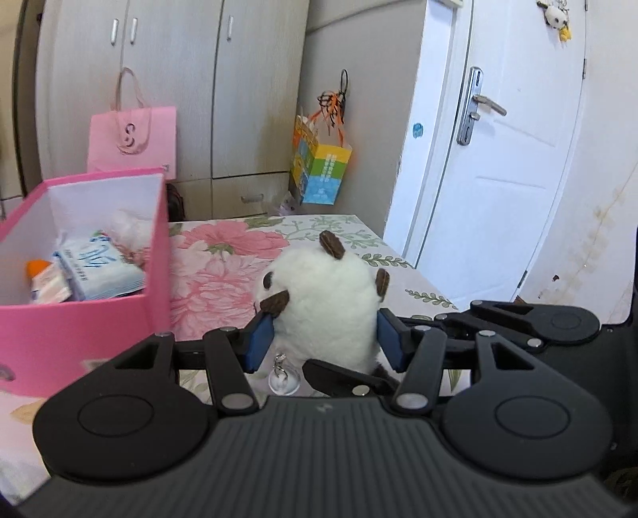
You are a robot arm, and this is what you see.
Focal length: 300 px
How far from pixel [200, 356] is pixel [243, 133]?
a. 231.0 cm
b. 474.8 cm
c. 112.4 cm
c
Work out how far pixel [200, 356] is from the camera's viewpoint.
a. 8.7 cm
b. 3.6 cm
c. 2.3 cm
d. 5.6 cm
a
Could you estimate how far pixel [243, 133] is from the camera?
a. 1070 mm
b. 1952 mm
a
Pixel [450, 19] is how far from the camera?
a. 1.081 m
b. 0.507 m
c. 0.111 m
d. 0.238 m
b
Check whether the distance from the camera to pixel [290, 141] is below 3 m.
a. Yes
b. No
a
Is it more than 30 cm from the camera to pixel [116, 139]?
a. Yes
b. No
a
